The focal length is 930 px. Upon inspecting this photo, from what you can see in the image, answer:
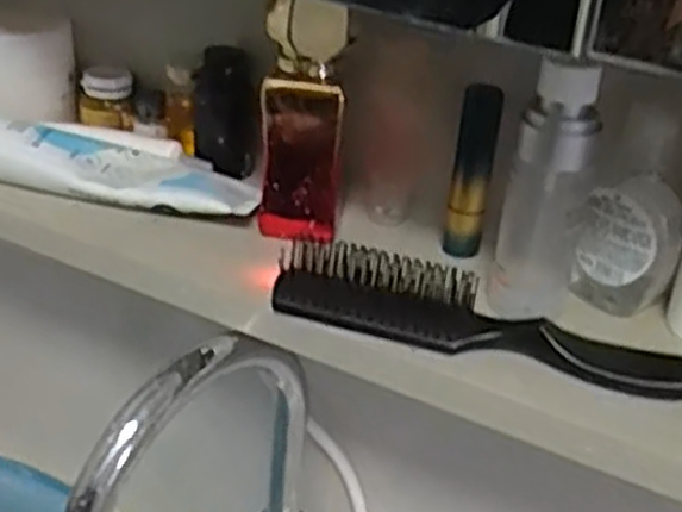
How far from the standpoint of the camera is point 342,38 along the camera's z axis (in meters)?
0.385

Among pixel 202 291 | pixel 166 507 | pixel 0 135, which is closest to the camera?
pixel 202 291

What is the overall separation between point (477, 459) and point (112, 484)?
0.747 feet

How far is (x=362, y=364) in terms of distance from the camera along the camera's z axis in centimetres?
37.2

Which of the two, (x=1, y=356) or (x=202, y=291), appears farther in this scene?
(x=1, y=356)

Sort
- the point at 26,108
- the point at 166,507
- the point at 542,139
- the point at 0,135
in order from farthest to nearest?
the point at 166,507
the point at 26,108
the point at 0,135
the point at 542,139

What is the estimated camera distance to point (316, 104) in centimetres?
39.9

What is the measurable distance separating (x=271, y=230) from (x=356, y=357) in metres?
0.088

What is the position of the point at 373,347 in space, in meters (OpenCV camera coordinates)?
(0.013, 0.036, 0.368)

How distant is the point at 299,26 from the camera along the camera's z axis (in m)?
0.383

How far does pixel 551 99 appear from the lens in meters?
0.347

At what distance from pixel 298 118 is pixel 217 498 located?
37.8 centimetres

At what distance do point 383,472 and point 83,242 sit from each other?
0.226 meters

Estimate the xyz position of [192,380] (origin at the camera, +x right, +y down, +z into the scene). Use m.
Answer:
(-0.060, 0.050, 0.376)

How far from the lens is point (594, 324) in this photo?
39.5cm

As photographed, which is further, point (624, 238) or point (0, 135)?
point (0, 135)

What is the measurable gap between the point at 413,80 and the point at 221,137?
0.110 meters

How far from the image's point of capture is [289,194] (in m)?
0.424

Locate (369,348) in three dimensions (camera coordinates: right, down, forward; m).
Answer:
(0.011, 0.037, 0.368)

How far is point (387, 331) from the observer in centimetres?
36.4

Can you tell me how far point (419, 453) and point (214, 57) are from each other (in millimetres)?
244

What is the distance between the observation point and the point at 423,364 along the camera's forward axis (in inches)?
14.10

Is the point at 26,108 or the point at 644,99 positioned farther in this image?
the point at 26,108
